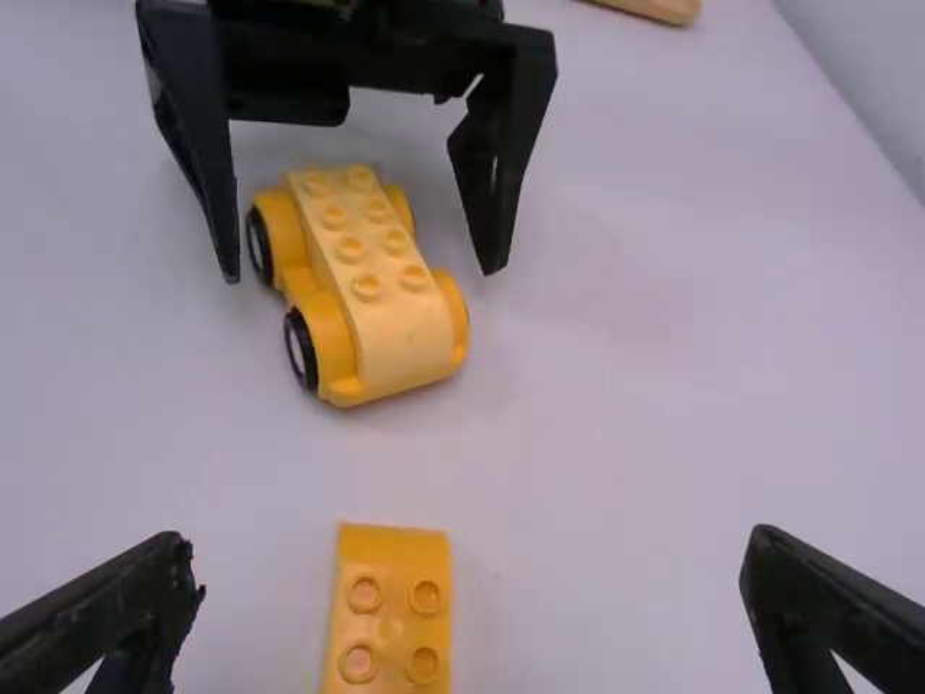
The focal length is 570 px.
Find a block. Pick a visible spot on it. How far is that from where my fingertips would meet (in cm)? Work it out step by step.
Where the fingertips would meet: pixel (468, 561), depth ≈ 9.5 cm
Block: pixel (386, 607), depth ≈ 14.7 cm
Forward = object depth - fingertip depth = 14.7 - 9.5 = 5.2 cm
Right of the fingertips ≈ -2.1 cm
Down from the fingertips ≈ 3.1 cm
Total distance = sqrt(forward^2 + right^2 + down^2) = sqrt(5.2^2 + (-2.1)^2 + 3.1^2) = 6.4 cm
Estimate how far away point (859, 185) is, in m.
0.40
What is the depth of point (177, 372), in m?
0.19
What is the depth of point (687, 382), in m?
0.25
